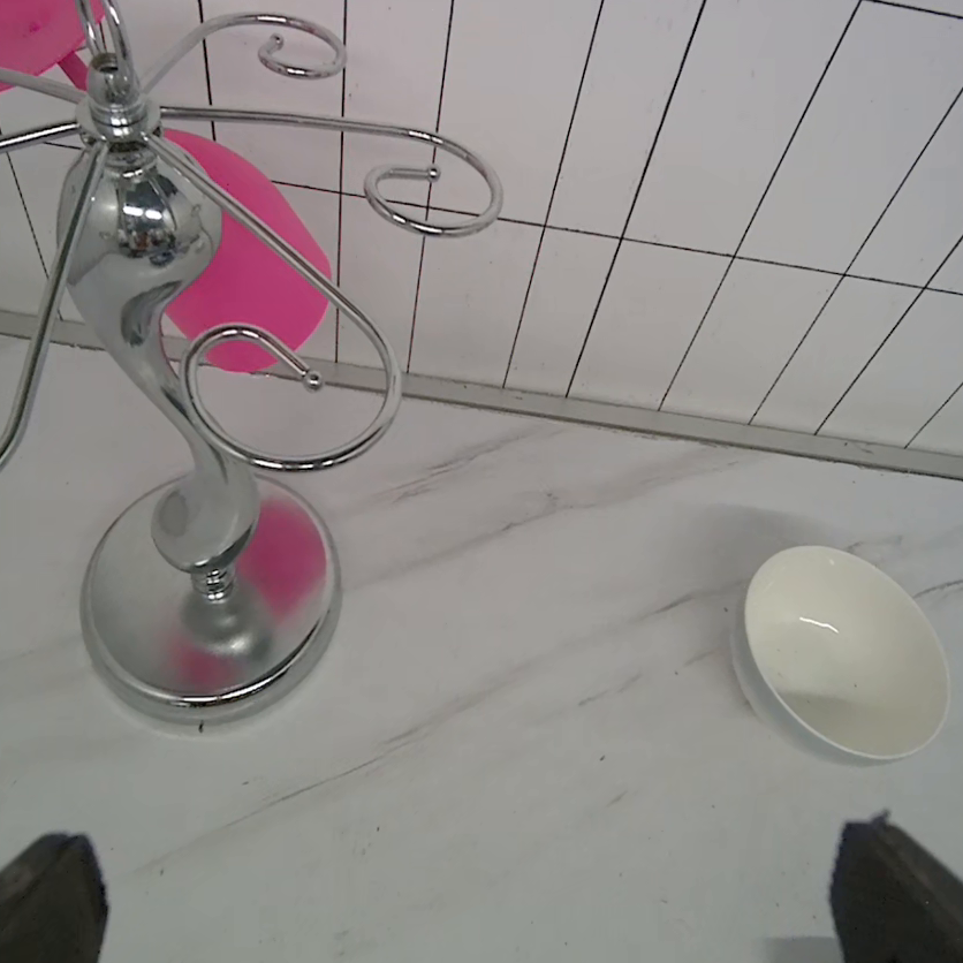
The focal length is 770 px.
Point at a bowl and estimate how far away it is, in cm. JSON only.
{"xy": [840, 654], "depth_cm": 48.5}
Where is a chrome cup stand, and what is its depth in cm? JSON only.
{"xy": [211, 577], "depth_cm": 43.1}
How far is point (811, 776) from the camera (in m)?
0.454
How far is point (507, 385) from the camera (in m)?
0.619
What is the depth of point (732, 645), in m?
0.454
